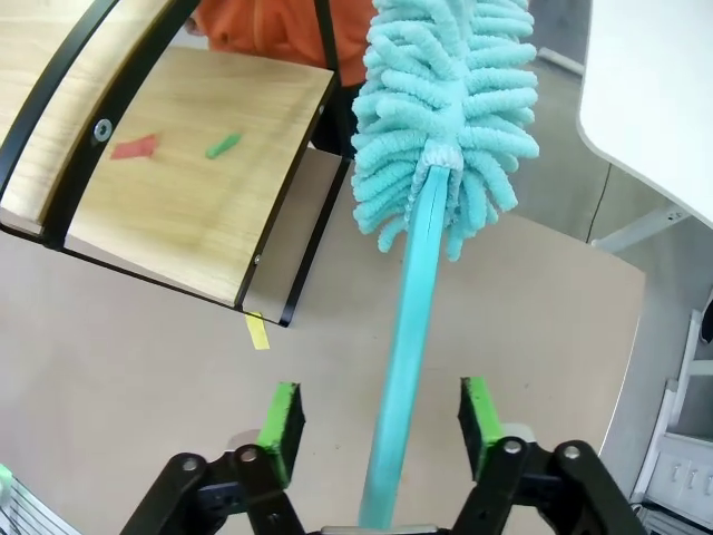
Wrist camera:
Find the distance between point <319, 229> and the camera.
449 mm
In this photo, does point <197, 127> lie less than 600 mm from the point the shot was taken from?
yes
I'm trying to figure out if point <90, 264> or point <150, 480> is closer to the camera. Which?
point <150, 480>
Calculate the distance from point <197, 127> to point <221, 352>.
248 mm
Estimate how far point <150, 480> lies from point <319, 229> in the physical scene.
375 mm
